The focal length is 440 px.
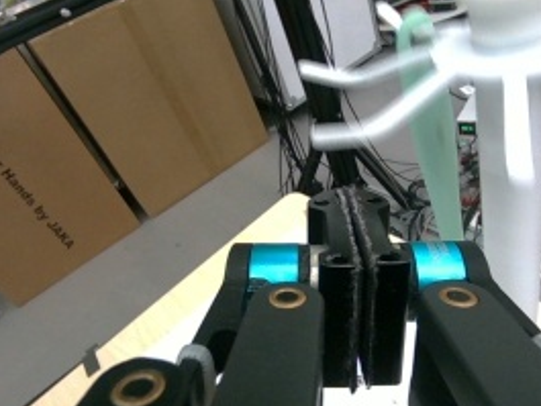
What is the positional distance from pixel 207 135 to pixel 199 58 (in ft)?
1.204

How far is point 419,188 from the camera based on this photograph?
63.50 inches

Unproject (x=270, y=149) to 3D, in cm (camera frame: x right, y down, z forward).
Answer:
(0.4, -28.2, 236.6)

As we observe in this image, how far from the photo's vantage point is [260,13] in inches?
65.44

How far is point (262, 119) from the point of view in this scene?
97.78 inches

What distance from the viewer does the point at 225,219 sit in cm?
203.0

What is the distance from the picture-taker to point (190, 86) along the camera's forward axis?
2.072 meters

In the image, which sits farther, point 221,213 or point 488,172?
point 221,213

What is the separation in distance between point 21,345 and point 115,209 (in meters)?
0.679

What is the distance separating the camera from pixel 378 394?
18.49 inches

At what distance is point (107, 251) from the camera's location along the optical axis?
2.142 m

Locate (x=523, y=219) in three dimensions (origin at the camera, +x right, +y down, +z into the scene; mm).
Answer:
(82, 5, 138)

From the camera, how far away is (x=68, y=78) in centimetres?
181.3

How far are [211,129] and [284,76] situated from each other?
464mm

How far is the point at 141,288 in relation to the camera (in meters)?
1.850

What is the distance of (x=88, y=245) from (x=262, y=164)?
91.3 centimetres

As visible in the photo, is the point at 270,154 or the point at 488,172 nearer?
the point at 488,172

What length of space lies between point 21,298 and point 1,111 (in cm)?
82.2

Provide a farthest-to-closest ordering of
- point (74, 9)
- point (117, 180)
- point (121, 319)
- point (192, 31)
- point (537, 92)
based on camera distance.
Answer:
point (117, 180) → point (192, 31) → point (121, 319) → point (74, 9) → point (537, 92)

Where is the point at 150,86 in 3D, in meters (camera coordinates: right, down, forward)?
(-0.523, -0.509, 1.978)

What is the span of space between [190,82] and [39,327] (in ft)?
4.072

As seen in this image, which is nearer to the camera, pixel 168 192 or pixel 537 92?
pixel 537 92

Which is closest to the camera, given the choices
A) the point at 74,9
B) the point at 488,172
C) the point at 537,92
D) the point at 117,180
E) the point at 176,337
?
the point at 537,92
